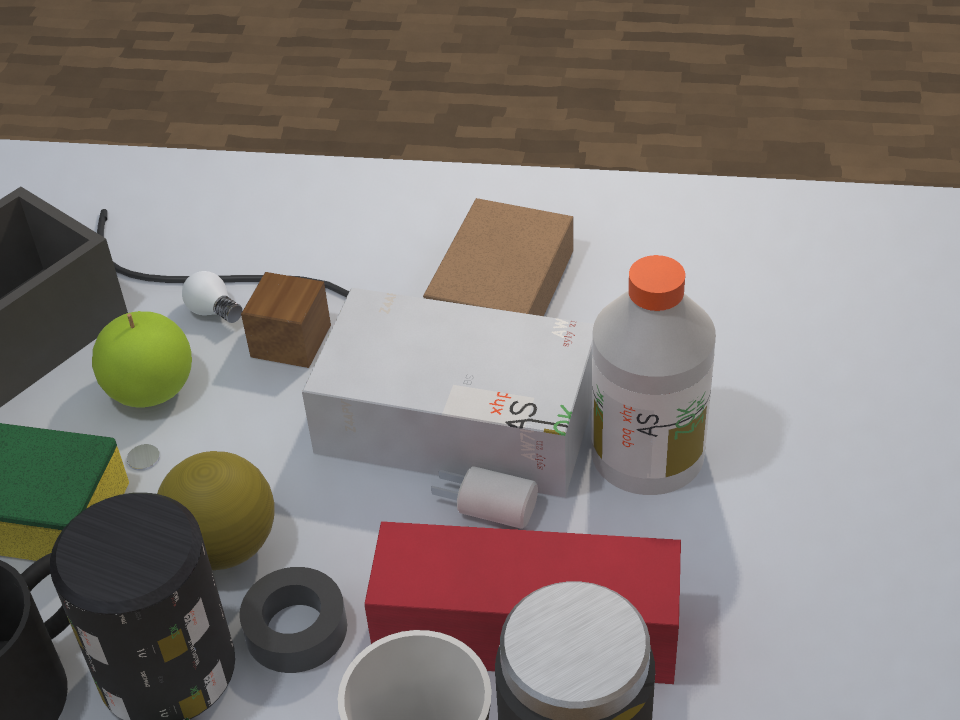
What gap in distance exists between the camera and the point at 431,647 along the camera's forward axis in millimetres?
703

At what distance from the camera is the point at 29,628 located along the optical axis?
2.437 ft

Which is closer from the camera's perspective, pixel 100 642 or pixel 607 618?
pixel 607 618

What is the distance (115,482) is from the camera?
34.57 inches

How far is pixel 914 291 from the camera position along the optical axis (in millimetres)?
987

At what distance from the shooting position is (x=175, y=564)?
71.8 cm

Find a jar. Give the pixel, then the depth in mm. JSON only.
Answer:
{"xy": [574, 657], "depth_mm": 622}

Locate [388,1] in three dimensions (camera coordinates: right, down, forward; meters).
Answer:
(-0.156, -0.612, 2.549)

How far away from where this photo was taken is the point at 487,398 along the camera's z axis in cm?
86.0

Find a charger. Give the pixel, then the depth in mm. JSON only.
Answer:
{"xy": [491, 496], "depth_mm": 854}

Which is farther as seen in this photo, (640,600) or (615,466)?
(615,466)

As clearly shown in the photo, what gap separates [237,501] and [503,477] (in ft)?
0.51

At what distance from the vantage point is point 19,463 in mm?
862

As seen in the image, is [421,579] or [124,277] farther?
[124,277]

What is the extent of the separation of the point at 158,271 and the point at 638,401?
0.39 meters

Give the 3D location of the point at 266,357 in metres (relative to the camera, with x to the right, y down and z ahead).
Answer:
(-0.138, -0.002, 0.966)

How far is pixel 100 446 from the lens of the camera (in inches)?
34.17

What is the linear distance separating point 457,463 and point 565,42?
5.476 feet

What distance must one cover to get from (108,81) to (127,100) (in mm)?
68
